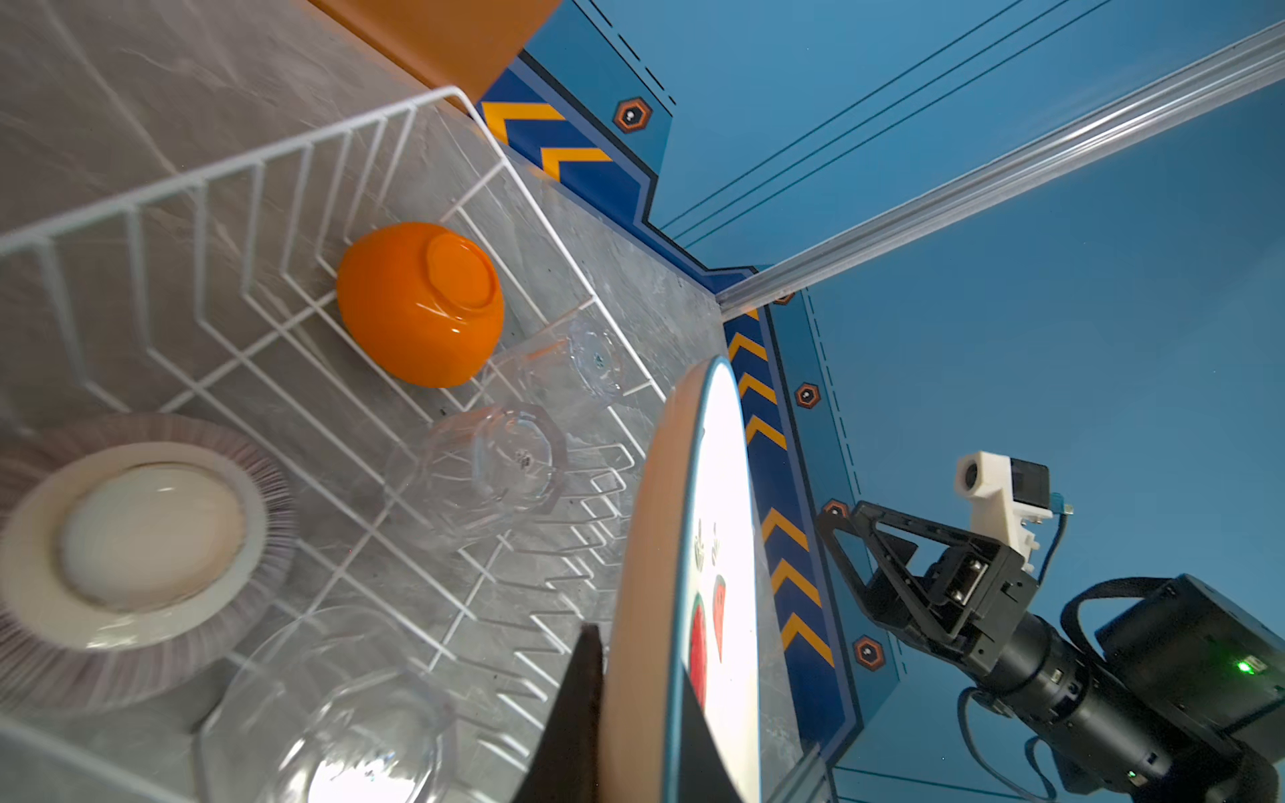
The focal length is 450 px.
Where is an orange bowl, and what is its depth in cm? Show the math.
Location: (421, 299)
Edge pixels: (386, 370), (453, 232)
Size in the image = sqrt((453 - 386)**2 + (370 - 232)**2) = 153 px
Physical size ~ 9.6 cm
Distance from the camera = focal length * physical size / size in the image = 450 * 9.6 / 153 = 28.2 cm
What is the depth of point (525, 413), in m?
0.273
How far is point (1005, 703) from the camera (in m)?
0.286
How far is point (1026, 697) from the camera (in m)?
0.277
